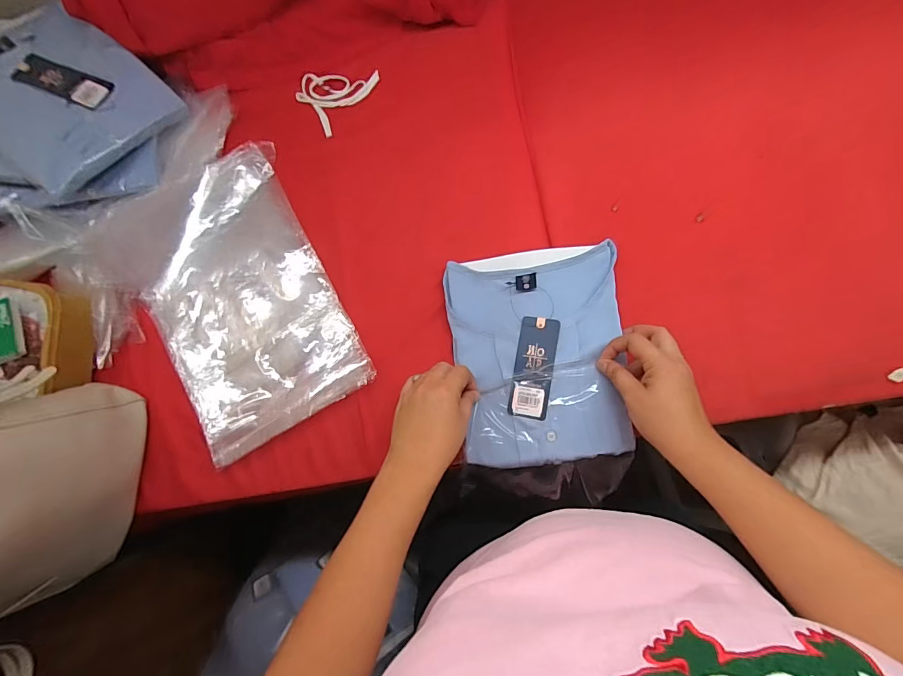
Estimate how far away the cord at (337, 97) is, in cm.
62.7
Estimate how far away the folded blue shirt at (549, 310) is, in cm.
50.8
